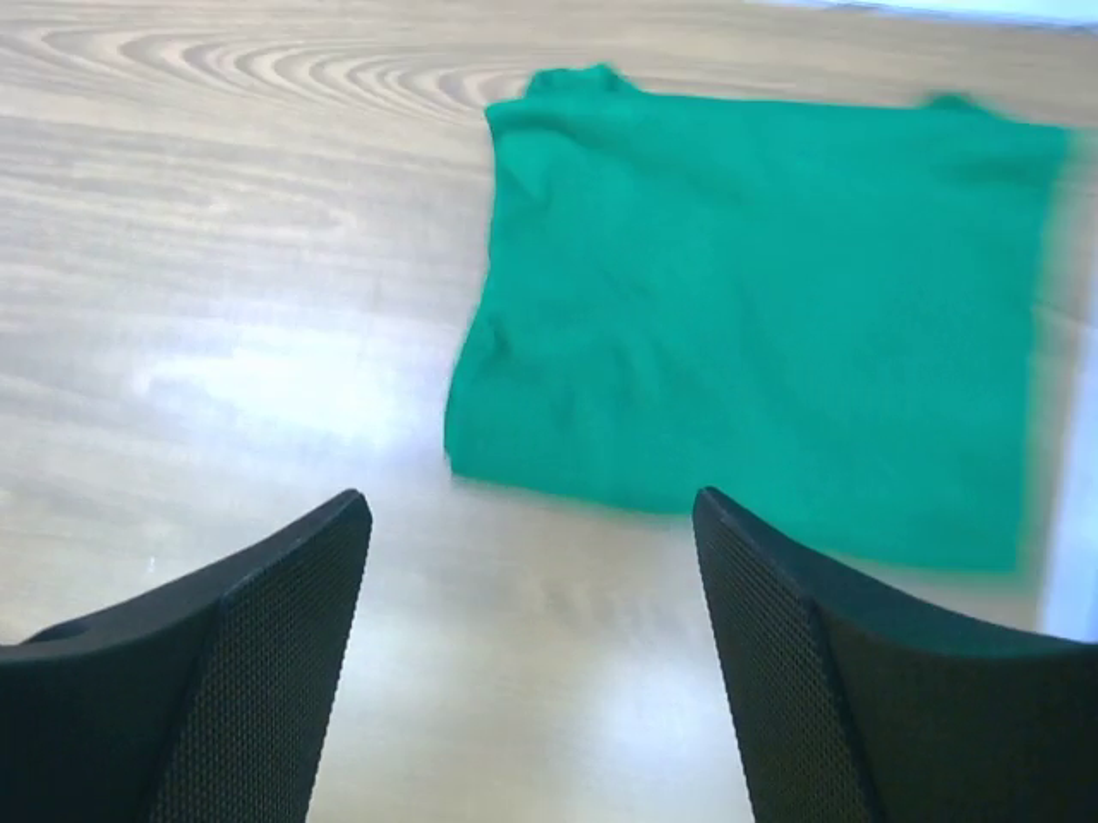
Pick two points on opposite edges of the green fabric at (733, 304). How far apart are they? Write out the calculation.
Physical size ~ 24.3 cm
Edges: (489, 273), (1033, 343)
Size in pixels = sqrt((1033 - 489)**2 + (343 - 273)**2) = 548 px
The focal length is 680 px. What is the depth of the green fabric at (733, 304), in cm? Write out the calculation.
Depth = focal length * physical size / size in pixels = 680 * 24.3 / 548 = 30.2 cm
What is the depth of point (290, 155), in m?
0.333
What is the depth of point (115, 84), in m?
0.345
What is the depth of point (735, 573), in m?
0.118
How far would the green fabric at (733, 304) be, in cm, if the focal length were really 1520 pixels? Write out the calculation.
Depth = focal length * physical size / size in pixels = 1520 * 24.3 / 548 = 67.4 cm
